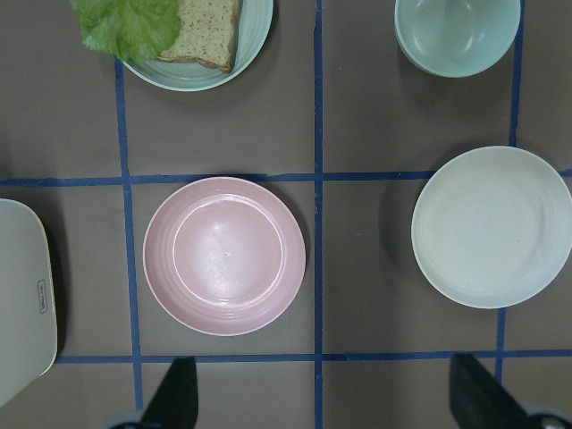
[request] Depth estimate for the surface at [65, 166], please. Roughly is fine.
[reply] Its depth is about 53 centimetres.
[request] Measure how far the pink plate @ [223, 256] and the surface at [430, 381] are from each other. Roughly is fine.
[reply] 33 centimetres
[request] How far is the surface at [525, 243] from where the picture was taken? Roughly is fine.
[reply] The depth is 53 centimetres.
